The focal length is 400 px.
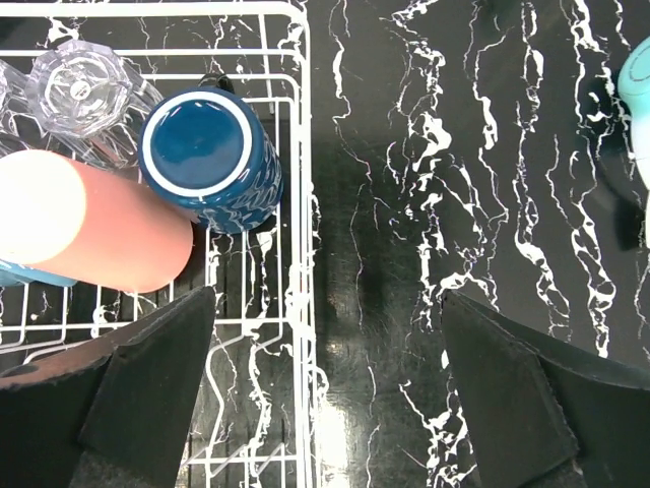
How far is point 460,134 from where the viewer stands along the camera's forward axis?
14.79 inches

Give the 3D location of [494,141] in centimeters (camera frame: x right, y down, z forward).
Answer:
(15.7, -10.1, 37.7)

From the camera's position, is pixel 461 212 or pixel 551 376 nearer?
pixel 551 376

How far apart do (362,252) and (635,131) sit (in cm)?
26.8

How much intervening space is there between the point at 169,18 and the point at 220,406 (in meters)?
0.361

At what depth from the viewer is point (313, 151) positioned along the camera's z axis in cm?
36.8

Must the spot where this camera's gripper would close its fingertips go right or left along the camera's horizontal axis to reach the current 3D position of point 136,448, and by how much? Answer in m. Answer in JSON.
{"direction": "left", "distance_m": 0.043}

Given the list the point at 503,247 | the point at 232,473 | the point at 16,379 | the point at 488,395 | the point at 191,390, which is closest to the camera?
the point at 16,379

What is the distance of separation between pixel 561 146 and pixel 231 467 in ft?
1.377

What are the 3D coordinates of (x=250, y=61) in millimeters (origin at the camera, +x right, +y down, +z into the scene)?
(-74, -177, 375)

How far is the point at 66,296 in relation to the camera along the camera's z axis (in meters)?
0.344

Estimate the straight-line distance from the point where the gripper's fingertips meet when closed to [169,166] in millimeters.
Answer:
158

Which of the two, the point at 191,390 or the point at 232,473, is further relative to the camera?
the point at 232,473

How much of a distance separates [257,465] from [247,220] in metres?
0.209

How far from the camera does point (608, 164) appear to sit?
37.9 centimetres

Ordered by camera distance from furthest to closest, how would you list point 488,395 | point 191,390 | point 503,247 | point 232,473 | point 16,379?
point 503,247
point 232,473
point 191,390
point 488,395
point 16,379

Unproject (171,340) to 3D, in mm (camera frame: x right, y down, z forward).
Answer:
(-44, 26, 110)

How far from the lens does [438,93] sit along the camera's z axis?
0.379 metres

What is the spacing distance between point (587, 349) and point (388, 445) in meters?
0.202

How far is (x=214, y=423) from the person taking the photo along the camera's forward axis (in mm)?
339

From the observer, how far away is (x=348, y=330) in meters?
0.352

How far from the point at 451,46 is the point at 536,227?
19.3 cm

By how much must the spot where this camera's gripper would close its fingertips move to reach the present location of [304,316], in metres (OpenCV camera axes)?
(-0.020, 0.041, 0.202)

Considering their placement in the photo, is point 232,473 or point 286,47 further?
point 286,47

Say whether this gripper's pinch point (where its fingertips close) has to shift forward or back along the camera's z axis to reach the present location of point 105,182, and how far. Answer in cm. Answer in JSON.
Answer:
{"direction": "forward", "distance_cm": 7.6}

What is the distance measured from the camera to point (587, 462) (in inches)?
2.56

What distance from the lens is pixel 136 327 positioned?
0.343ft
